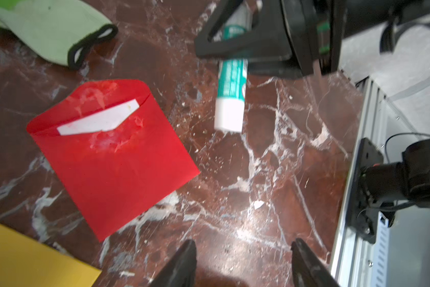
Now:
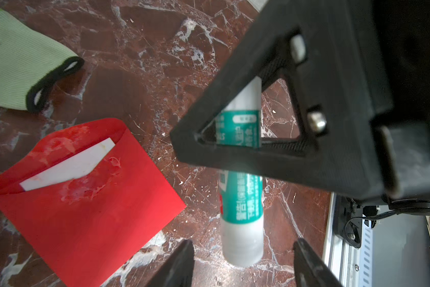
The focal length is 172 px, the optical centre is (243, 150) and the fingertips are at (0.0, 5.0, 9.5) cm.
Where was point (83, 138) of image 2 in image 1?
[112, 94]
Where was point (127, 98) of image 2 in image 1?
[152, 68]
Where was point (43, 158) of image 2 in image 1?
[78, 107]
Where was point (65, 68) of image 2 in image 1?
[101, 34]
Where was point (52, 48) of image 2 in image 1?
[92, 16]
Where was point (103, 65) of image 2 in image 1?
[133, 36]
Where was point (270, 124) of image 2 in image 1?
[285, 109]
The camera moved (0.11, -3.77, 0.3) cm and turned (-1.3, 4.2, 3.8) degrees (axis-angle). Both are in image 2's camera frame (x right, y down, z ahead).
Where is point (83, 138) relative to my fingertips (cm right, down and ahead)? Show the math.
Match in image 1: (112, 94)
Lens distortion: small, but non-square pixels can throw off triangulation
Depth by eye ≈ 16.5 cm
Right of the camera = (x - centre x) × depth / focal length = (83 - 243) × 16.5 / 172 = -15.3 cm
Down from the camera = (y - centre y) × depth / focal length = (138 - 150) × 16.5 / 172 = -1.2 cm
Offset = (right, down, depth) - fingertips = (-15.3, -1.2, 16.5) - (0.0, 5.0, 9.5) = (-15.3, -6.2, 7.0) cm
Is that point where the fingertips would close? no
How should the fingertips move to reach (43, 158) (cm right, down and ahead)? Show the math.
Match in image 1: (78, 107)
Lens distortion: small
Without the rotation = (78, 107) rotated by (1.3, -4.2, -3.8) degrees = (48, 112)
Parallax in y = 112 - 158 = -46 px
Pixels from centre = 112 - 150 = -38 px
Depth = (focal length × move down - pixels from centre × move ahead) / parallax = (172 × (-3.77) - (-38) × 0.3) / (-46) = (-648.44 - (-11.4)) / (-46) = -637.04 / (-46) = 13.8 cm
Right of the camera ≈ -16.2 cm
Down from the camera ≈ 0.6 cm
Offset = (right, down, depth) - fingertips = (-16.2, 0.6, 13.8) - (0.0, 5.0, 9.5) = (-16.2, -4.4, 4.3) cm
Is that point where the fingertips would close? no
